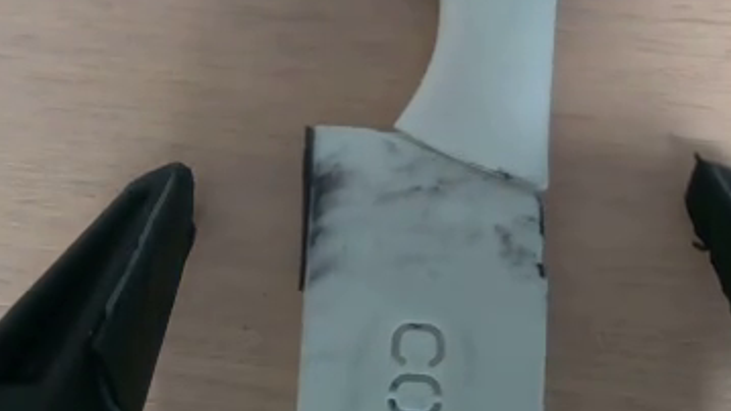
1. How far is the knife at (x=430, y=314) from where the picture was taken?
4 in.
2. Estimate depth: the surface at (x=194, y=196).
5 in.
3. Give the 3D distance separating the knife at (x=430, y=314) and the surface at (x=300, y=13).
3 in.
4. From the camera's point of view, which is nearer: the surface at (x=300, y=13) or the surface at (x=373, y=271)?
The surface at (x=373, y=271).
5. Estimate depth: the surface at (x=64, y=171).
5 in.
6. does the surface at (x=422, y=41) sit closer to the lens than the surface at (x=361, y=155) does
Return a boolean.
False
7. In this image, is the surface at (x=214, y=167) over 3 in away from the camera? Return a boolean.
True
